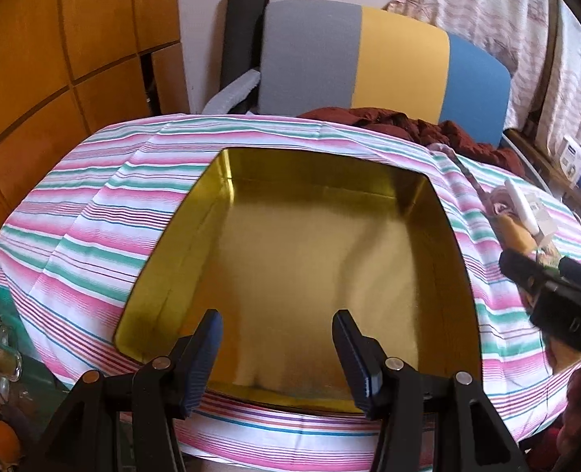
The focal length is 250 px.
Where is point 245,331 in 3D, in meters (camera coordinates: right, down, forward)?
(-0.038, 0.081, 0.201)

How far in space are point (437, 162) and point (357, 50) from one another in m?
0.623

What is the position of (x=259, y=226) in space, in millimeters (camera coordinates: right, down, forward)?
(-35, -11, 280)

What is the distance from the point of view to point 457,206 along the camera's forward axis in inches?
13.61

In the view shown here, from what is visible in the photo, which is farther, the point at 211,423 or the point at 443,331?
the point at 443,331

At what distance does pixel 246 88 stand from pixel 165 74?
0.529m

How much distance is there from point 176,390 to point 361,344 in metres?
0.067

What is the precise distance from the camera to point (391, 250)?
266 mm

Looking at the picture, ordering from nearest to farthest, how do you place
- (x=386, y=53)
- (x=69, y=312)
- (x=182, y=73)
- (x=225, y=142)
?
(x=69, y=312) < (x=225, y=142) < (x=386, y=53) < (x=182, y=73)

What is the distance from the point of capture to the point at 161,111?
946mm

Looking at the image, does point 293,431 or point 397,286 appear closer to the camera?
point 293,431

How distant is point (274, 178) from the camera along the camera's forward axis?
1.089 feet

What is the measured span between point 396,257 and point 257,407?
20.5 cm

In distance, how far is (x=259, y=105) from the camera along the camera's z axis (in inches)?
36.79

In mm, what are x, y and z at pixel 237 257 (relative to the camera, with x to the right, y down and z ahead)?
(-54, 22, 250)

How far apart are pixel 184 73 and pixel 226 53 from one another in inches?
15.08

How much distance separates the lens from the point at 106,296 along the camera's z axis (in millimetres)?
206

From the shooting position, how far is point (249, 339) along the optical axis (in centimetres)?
19.6

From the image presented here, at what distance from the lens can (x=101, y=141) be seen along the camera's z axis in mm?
446

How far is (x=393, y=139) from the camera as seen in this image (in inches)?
18.07

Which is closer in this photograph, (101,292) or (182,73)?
(101,292)

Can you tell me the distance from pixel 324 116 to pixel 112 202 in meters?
0.608

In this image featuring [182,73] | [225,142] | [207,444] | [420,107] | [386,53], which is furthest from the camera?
[182,73]
